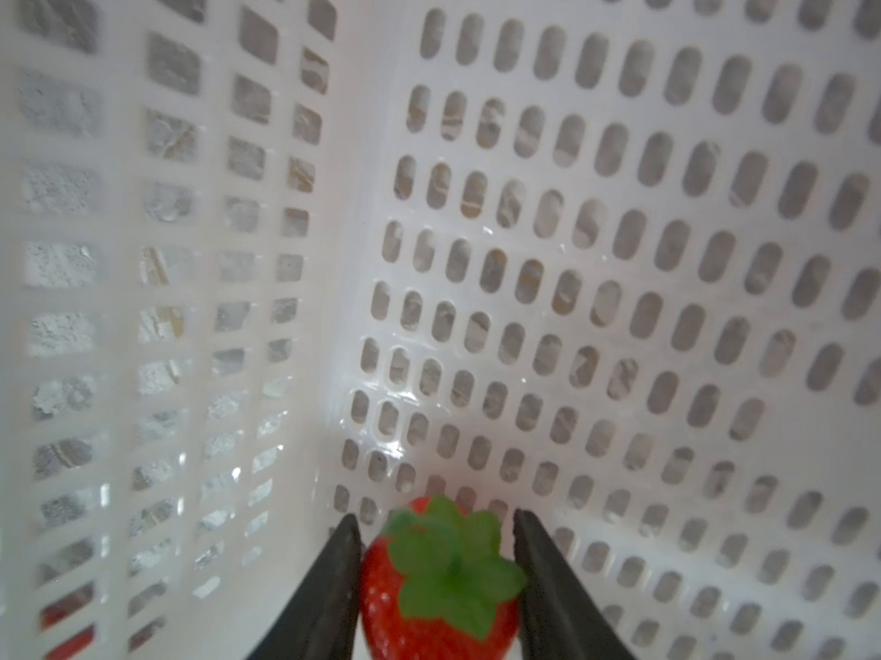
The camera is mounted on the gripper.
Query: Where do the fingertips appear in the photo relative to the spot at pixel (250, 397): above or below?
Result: below
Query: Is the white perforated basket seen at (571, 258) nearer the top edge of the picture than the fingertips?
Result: yes
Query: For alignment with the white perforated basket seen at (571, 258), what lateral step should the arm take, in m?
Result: right by 0.032 meters
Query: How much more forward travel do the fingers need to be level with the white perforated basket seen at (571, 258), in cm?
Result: ~3.0 centimeters
